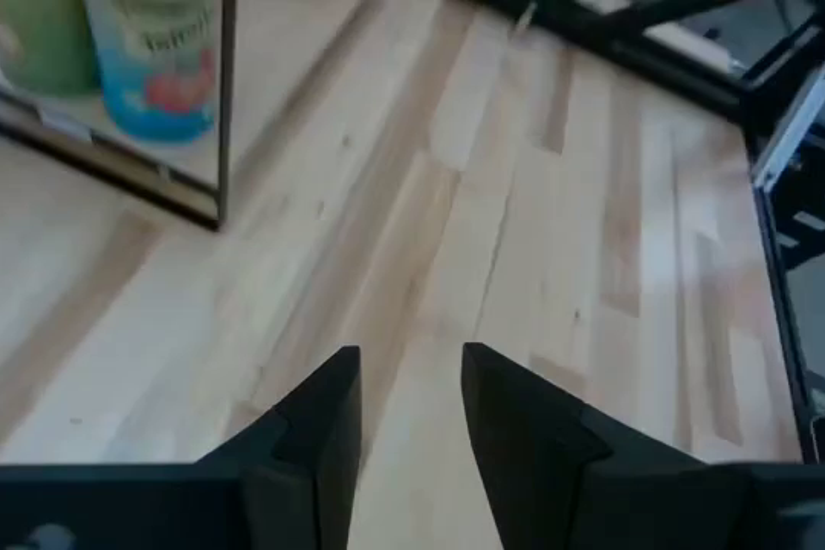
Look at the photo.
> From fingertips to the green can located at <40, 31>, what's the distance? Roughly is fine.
29 centimeters
